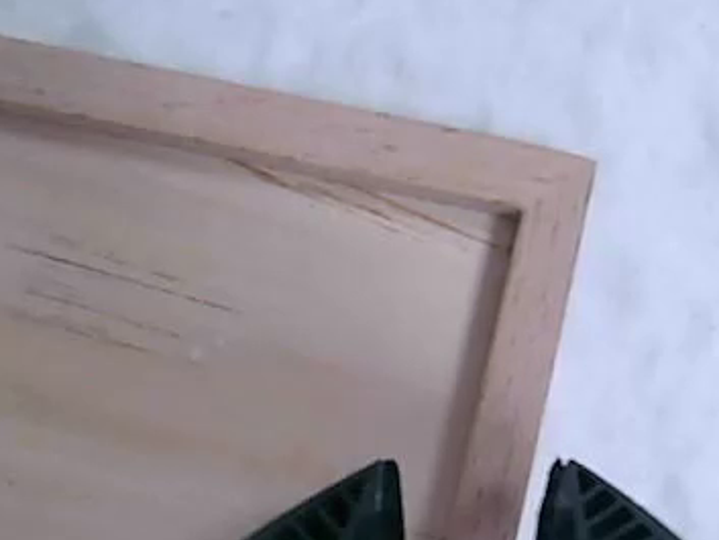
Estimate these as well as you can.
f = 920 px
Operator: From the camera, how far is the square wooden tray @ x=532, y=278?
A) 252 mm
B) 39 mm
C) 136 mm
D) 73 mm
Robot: C)
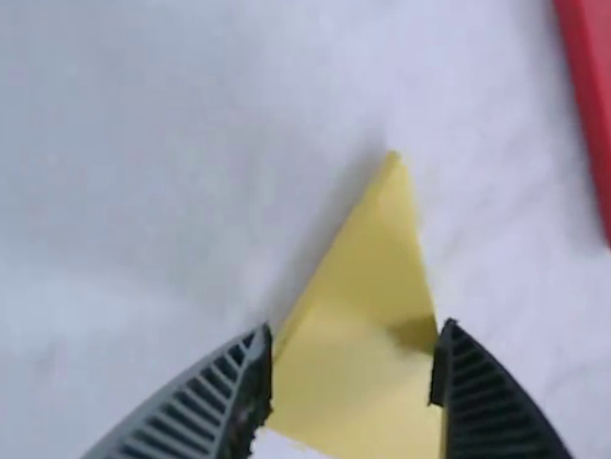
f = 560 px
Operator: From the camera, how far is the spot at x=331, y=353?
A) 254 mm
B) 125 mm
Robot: B)
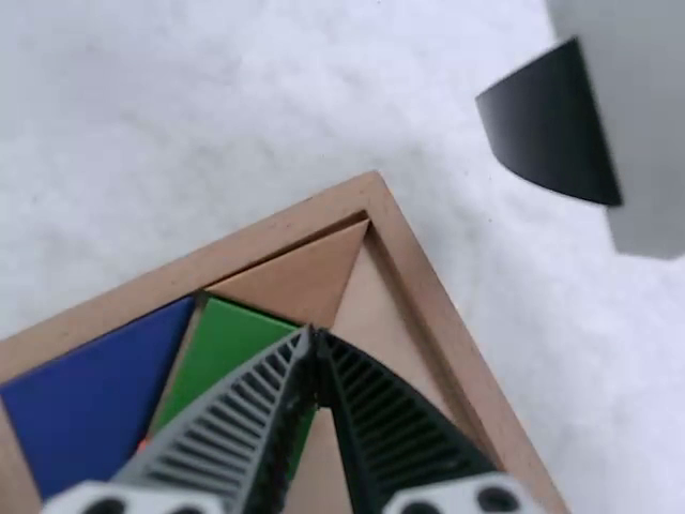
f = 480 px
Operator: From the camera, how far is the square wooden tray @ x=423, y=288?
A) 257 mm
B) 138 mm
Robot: B)
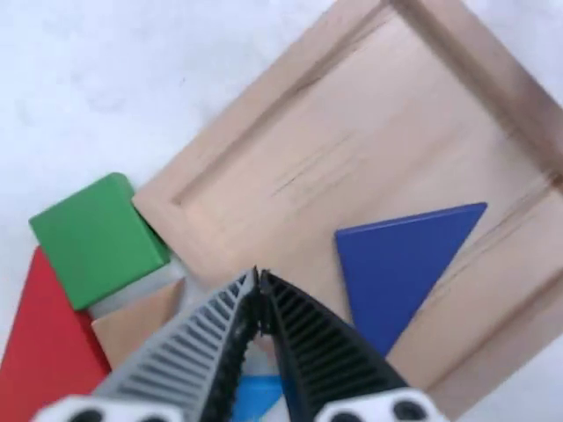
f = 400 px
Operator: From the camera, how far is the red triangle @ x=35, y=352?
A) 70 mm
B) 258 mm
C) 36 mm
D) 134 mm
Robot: D)
